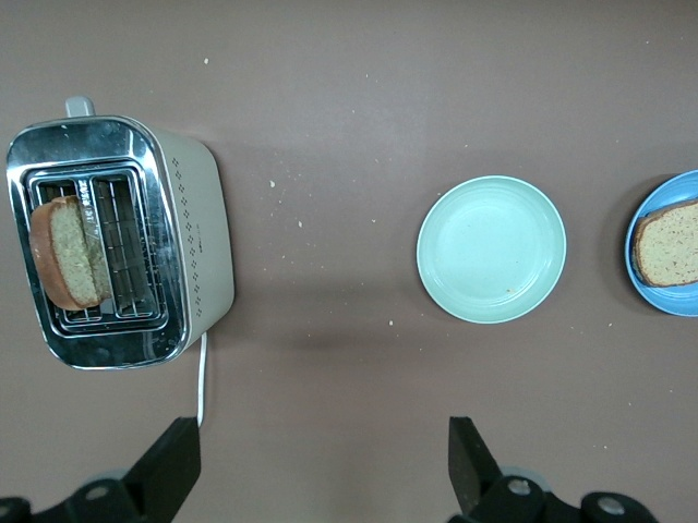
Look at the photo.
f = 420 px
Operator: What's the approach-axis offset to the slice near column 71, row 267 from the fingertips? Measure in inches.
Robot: 8.6 inches from the fingertips.
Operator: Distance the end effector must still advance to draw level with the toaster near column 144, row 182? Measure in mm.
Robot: Roughly 241 millimeters.
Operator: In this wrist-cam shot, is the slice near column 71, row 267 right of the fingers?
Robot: no
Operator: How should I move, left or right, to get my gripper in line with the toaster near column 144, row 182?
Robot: Left, I think.
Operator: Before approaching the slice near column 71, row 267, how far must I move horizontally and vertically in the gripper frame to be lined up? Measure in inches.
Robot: Go 9.6 inches left and 1.7 inches up.
